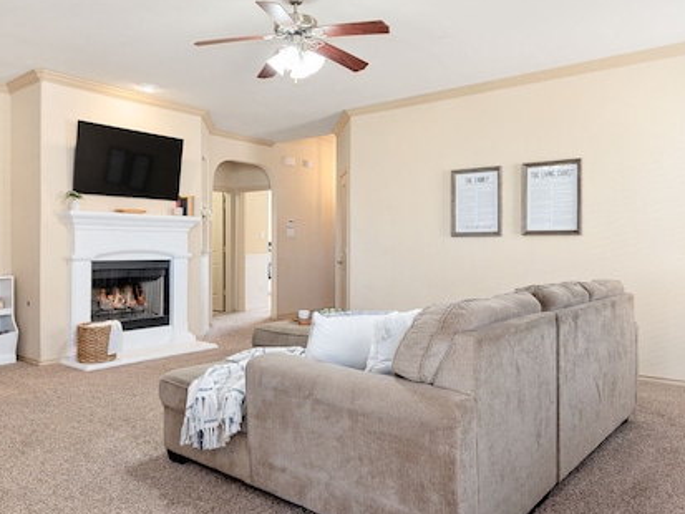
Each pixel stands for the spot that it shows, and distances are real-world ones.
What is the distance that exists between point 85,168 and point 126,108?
31.7 inches

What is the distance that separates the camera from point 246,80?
489 cm

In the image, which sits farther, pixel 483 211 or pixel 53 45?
pixel 483 211

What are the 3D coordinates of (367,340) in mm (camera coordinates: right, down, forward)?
(92, 327, 2154)

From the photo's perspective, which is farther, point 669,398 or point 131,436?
point 669,398

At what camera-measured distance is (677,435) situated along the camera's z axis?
316cm

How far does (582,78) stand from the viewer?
4.67 m

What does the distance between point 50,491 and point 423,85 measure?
14.2ft

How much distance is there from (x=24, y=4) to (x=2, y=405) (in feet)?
8.30

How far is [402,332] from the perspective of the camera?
2.04 m

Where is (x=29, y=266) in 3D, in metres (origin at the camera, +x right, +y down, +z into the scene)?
(-2.77, 0.08, 4.63)

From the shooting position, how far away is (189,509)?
2068 millimetres

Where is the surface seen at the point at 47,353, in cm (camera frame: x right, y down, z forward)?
(-257, 84, 455)

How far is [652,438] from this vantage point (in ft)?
10.2

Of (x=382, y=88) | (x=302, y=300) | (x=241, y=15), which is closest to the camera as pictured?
(x=241, y=15)

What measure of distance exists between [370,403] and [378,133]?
14.1 feet

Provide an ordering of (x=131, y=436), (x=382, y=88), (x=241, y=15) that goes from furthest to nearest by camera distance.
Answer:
1. (x=382, y=88)
2. (x=241, y=15)
3. (x=131, y=436)

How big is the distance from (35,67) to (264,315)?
4.78m

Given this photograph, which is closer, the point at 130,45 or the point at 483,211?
the point at 130,45

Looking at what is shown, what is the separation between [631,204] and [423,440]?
11.8 ft

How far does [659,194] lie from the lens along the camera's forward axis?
4.40 metres

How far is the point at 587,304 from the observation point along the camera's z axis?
2741mm

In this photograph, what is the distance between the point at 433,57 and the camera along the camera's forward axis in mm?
4416
